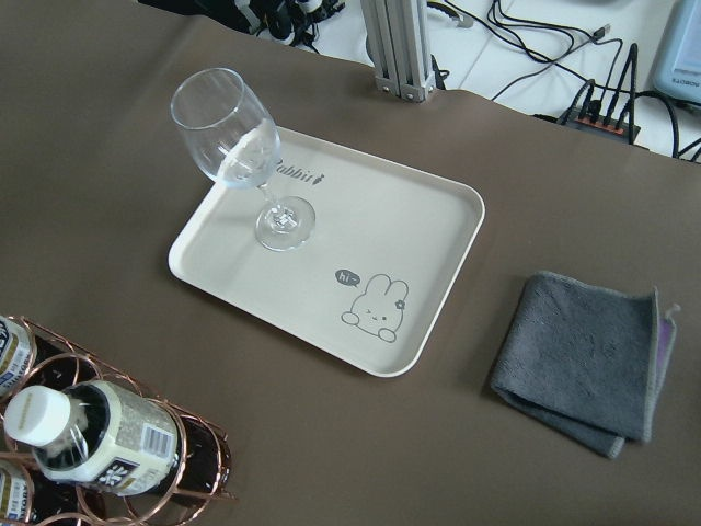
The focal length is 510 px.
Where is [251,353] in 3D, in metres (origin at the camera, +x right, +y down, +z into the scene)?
(-0.101, 0.093, 0.511)

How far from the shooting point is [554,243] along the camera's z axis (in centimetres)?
49.6

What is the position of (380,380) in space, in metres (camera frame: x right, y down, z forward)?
(0.027, 0.112, 0.475)

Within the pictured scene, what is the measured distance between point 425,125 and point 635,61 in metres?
0.330

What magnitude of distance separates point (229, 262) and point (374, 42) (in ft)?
0.968

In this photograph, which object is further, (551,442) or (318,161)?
(318,161)

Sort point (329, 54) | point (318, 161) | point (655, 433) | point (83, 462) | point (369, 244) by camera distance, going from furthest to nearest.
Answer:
1. point (329, 54)
2. point (318, 161)
3. point (369, 244)
4. point (655, 433)
5. point (83, 462)

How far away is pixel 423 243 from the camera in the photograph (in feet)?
1.713

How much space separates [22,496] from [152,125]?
1.509ft

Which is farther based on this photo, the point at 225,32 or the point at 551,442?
the point at 225,32

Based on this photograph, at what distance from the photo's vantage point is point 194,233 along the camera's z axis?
58.6 cm

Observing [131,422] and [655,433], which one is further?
[655,433]

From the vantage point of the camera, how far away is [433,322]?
1.580ft

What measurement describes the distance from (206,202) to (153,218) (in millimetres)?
71

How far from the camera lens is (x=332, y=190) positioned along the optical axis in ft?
1.877

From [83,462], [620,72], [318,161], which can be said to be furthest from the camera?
[620,72]

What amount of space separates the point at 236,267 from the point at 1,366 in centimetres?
22.7

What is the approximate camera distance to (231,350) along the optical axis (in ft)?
1.696

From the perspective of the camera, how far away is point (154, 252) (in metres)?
0.587

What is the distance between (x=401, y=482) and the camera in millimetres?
435

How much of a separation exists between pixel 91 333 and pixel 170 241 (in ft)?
0.431

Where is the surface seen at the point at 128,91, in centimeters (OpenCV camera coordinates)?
(-31.4, -23.9, 71.1)

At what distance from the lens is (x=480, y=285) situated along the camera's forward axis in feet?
1.619
